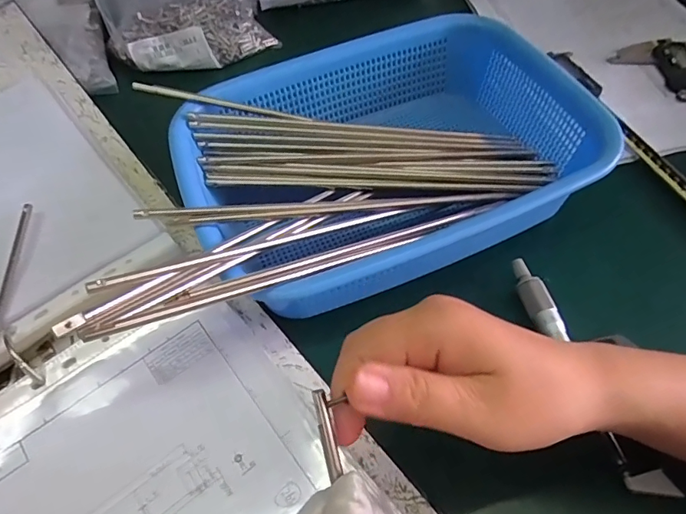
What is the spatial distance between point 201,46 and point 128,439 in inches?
14.60

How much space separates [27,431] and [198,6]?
427 millimetres

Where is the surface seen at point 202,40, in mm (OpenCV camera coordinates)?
(-138, -213, 469)

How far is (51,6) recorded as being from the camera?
18.95 inches

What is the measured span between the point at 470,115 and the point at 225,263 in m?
0.29

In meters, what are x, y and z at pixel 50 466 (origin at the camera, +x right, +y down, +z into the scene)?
(-0.165, 0.118, 0.270)

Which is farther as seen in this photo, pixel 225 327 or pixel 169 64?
pixel 169 64

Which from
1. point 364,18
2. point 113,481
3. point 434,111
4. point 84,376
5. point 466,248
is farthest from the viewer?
point 364,18

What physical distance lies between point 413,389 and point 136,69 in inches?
18.23

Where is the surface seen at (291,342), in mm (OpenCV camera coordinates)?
(-35, 59, 327)

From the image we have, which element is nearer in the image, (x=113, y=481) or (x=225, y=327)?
(x=113, y=481)

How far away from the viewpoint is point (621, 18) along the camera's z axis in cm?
49.8

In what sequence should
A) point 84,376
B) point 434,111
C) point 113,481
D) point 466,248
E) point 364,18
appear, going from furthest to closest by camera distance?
point 364,18 → point 434,111 → point 466,248 → point 84,376 → point 113,481

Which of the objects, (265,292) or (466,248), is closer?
(265,292)

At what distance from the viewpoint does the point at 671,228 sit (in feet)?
1.21

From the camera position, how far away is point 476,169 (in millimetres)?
378

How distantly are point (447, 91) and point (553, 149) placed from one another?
116 mm

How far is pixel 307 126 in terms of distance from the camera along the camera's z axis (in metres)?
0.38

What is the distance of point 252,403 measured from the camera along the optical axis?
0.929 ft

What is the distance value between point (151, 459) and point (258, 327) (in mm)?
103

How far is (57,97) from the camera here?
1.374ft

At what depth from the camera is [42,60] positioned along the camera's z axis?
1.454 feet

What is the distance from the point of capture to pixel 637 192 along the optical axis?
1.256 ft
